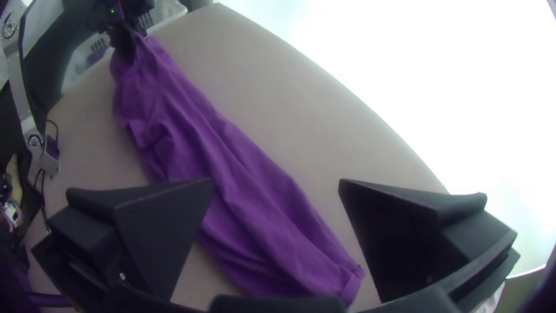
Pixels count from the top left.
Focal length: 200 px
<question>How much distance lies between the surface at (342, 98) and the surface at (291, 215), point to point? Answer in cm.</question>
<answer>23.5 centimeters</answer>
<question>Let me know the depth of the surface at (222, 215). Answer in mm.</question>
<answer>232 millimeters</answer>
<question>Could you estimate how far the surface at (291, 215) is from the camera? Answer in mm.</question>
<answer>245 millimeters</answer>
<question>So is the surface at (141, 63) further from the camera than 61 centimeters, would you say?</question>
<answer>no</answer>
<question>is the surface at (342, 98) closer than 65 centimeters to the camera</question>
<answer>yes</answer>
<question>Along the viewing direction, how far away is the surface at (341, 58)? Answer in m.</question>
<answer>0.482 meters</answer>
